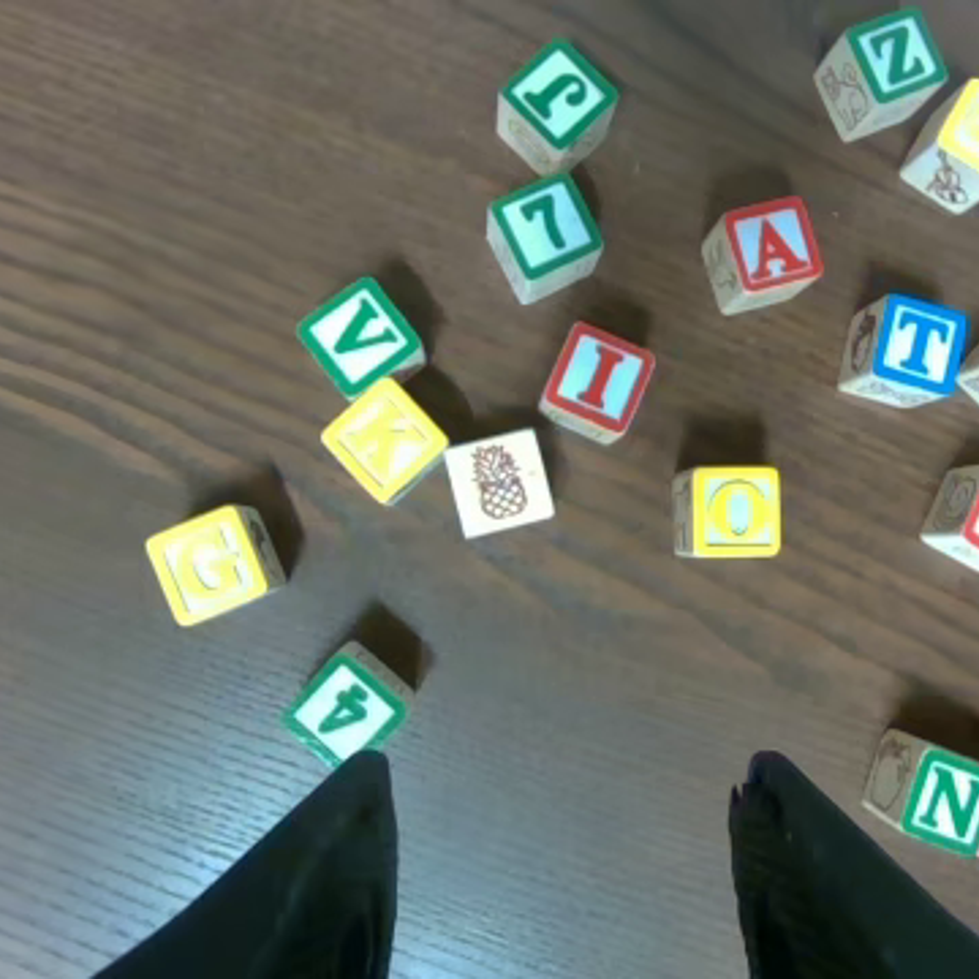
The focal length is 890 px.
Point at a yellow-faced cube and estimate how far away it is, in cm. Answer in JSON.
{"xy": [384, 439], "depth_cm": 28.4}
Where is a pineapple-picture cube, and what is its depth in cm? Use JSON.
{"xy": [501, 485], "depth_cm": 28.6}
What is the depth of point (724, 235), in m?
0.302
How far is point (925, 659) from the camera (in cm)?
32.8
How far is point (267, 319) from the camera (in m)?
0.312
